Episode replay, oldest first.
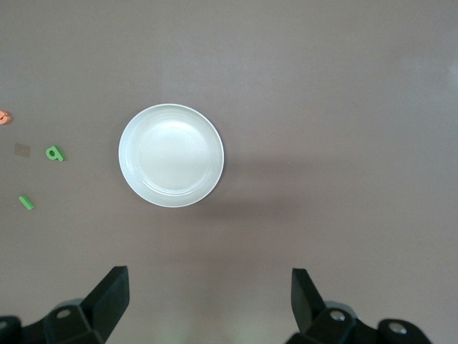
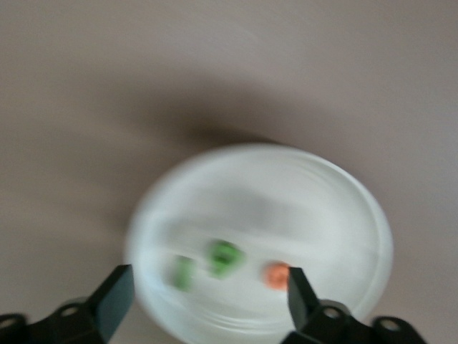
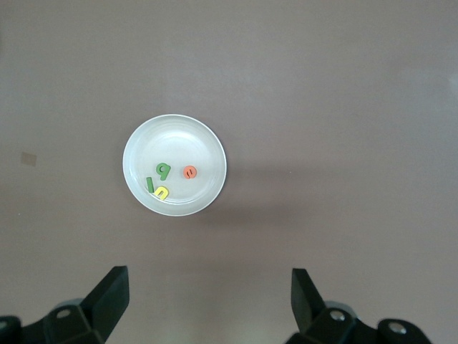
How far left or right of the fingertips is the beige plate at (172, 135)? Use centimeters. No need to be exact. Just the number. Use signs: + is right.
-10
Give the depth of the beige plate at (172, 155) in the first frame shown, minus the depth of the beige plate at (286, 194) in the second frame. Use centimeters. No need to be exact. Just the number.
33
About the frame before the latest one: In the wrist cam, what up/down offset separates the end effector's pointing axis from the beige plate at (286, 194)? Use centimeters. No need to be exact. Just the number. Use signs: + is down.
-4
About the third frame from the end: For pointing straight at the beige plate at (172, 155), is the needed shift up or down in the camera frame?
up
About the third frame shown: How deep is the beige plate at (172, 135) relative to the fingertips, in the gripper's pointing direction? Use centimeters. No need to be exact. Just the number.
39
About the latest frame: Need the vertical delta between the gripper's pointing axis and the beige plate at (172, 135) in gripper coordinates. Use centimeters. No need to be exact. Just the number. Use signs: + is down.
-9
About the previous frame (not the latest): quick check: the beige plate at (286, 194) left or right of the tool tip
right
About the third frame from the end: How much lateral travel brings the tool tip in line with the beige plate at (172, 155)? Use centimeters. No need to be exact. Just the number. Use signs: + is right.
-10
